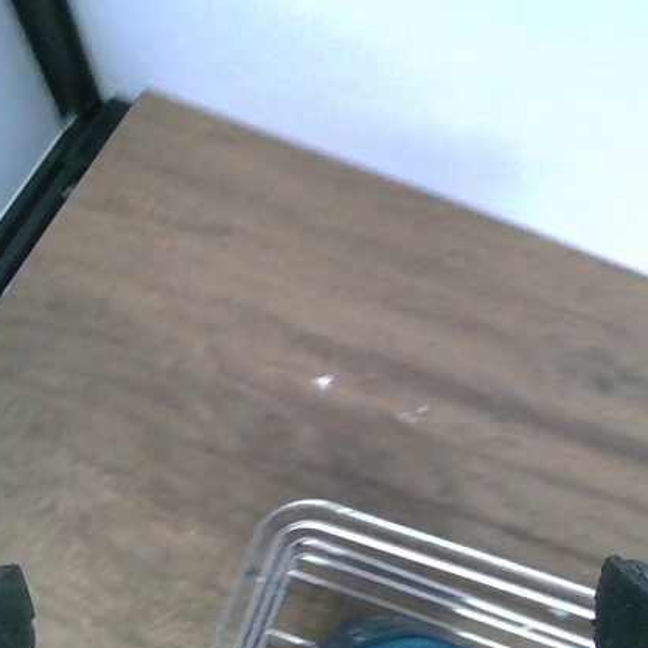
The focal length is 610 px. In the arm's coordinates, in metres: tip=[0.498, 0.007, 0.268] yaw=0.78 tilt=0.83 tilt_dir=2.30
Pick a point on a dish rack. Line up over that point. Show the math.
Dish rack: at (325, 563)
Going straight down, the gripper lands at: (288, 622)
Error right in the picture ≈ 0.020 m
Error up in the picture ≈ 0.031 m
Picture right, in the arm's axes = (cos(yaw), sin(yaw)) = (cos(0.78), sin(0.78)) = (0.711, 0.703)
Picture up, in the arm's axes = (-sin(yaw), cos(yaw)) = (-0.703, 0.711)
Move = error right × picture right + error up × picture up = 0.020 × (0.711, 0.703) + 0.031 × (-0.703, 0.711) = (-0.008, 0.036) m
Target = tip + move = (0.498, 0.007) + (-0.008, 0.036) = (0.490, 0.043) m
Length of the move = √((-0.008)² + 0.036²) = 0.037 m
Lined up already (within 0.02 m)? 0.037 ≥ 0.02, so no
